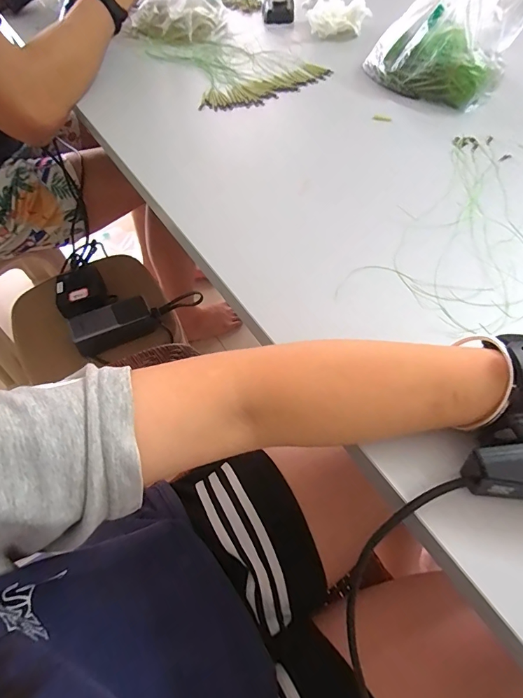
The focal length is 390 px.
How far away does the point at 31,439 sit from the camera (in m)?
0.17

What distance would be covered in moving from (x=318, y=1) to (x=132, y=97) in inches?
13.25

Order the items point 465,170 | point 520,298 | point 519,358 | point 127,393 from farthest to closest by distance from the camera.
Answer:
point 465,170 > point 520,298 > point 519,358 > point 127,393

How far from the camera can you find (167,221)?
91.4 cm

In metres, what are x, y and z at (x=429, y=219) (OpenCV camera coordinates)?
(0.156, -0.124, 0.374)

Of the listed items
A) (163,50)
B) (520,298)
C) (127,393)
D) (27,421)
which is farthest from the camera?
(163,50)

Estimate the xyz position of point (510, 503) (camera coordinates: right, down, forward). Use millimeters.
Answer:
(144, 89, 250)

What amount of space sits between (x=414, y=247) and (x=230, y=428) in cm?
24.1

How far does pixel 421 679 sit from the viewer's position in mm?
389

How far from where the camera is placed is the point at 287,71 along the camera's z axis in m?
0.54

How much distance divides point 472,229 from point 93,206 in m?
0.76

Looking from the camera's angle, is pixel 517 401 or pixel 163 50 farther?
pixel 163 50

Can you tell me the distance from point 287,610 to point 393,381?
13.14 inches

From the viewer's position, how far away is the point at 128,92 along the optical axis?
1.976ft

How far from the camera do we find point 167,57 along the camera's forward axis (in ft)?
1.85

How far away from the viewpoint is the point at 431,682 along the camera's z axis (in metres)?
0.39

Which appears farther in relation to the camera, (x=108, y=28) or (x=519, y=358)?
(x=108, y=28)

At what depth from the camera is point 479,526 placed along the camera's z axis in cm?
24.8

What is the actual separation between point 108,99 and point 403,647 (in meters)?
0.81

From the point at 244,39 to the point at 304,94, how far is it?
17.3 centimetres

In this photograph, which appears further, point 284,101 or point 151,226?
point 151,226

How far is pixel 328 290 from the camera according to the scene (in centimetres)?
76.3

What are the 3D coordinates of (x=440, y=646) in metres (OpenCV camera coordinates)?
(0.162, 0.273, 0.401)
